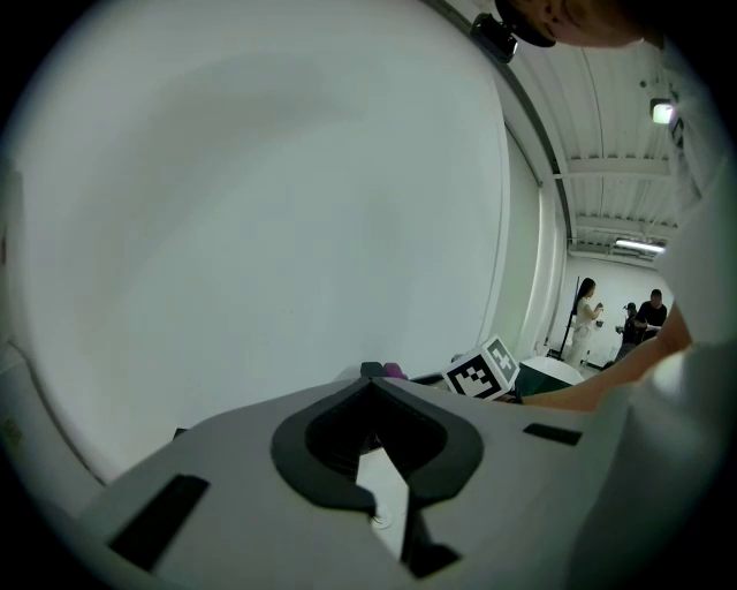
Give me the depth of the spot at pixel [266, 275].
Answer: Maybe 9.6 in.
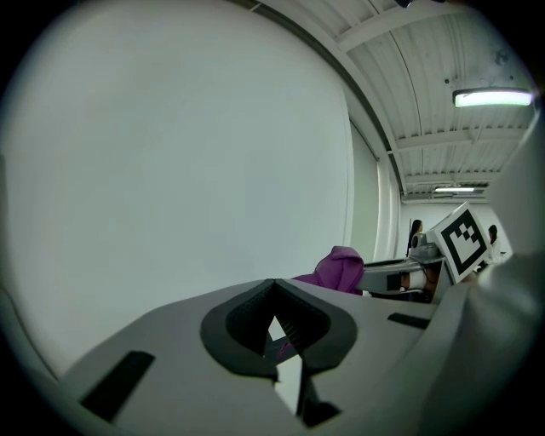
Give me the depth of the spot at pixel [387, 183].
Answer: Maybe 72.3 in.
